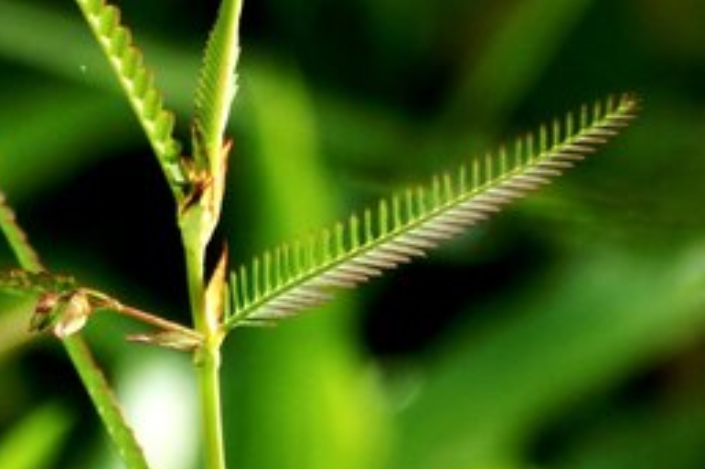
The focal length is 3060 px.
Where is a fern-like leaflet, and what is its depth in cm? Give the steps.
Position in the image: (415, 218)
Opposite edges: (229, 311), (635, 108)
Size in pixels = √((635 - 229)² + (311 - 108)²) = 454 px
Actual size ≈ 3.2 cm
Depth = focal length × actual size / size in pixels = 3060 × 3.2 / 454 = 21.6 cm
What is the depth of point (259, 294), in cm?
21.8
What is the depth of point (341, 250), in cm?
21.6
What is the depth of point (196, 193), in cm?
21.4
